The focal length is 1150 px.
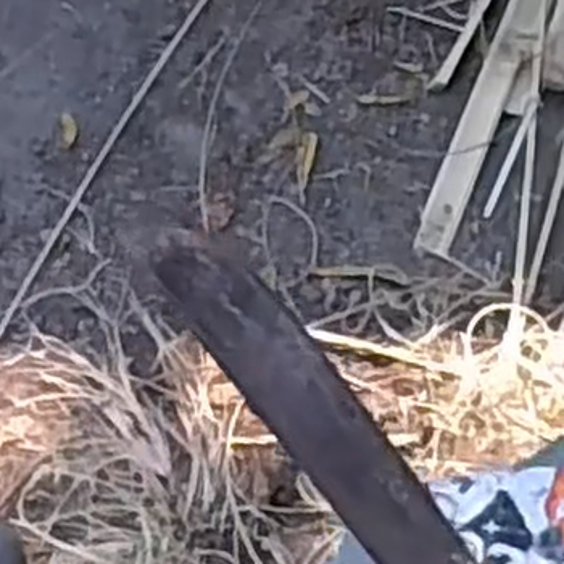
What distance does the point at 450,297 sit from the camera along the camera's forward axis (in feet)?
3.229

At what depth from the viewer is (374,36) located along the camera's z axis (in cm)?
115.0

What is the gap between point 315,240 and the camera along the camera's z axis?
104.0cm

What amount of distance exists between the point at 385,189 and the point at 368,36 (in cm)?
18.4

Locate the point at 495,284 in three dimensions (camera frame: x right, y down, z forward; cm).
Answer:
(18.4, 0.1, 99.9)

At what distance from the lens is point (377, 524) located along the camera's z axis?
397 mm

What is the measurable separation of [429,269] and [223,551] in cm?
30.0

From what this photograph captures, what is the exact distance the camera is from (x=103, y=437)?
3.044ft

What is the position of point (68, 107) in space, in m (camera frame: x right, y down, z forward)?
(-0.206, -0.169, 1.105)

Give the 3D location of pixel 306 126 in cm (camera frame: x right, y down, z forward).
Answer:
(2.4, -15.0, 109.8)

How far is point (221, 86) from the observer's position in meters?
1.117

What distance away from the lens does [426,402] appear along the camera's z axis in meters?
0.928

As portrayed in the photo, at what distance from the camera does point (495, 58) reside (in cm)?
110.5

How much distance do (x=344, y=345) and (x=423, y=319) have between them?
0.227 feet

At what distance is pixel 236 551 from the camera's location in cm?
88.4
